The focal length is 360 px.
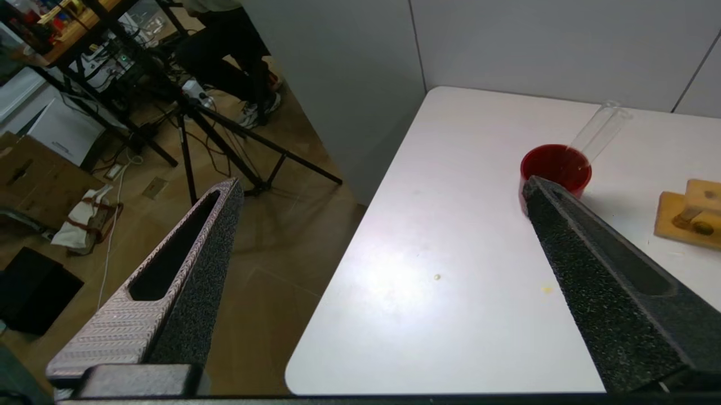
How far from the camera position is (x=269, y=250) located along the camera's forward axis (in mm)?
1579

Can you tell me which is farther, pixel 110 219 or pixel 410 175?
pixel 110 219

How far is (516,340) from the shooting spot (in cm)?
45.8

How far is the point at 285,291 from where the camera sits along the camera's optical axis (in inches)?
57.03

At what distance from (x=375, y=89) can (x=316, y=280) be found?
85.3 centimetres

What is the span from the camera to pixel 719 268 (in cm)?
44.0

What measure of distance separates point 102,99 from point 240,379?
1813 mm

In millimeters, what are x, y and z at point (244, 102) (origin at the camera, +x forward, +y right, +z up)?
(2171, -673, 586)

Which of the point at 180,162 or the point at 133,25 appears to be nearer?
the point at 180,162

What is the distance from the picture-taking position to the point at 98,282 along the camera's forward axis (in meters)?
1.791

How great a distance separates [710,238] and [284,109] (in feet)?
6.441

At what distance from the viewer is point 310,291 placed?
4.637ft

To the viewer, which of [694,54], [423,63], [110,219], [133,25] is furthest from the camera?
[133,25]

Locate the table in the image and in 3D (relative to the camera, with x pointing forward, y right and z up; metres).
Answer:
(450, 314), at (0.498, 0.129, -0.158)

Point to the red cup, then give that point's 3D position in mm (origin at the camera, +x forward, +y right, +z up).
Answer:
(554, 169), at (508, 278, 43)

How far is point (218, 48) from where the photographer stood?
159.7cm

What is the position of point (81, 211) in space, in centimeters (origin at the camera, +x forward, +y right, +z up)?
(193.3, -147.8, -6.2)

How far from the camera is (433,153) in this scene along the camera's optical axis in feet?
2.138

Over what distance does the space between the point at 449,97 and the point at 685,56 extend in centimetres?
34.6
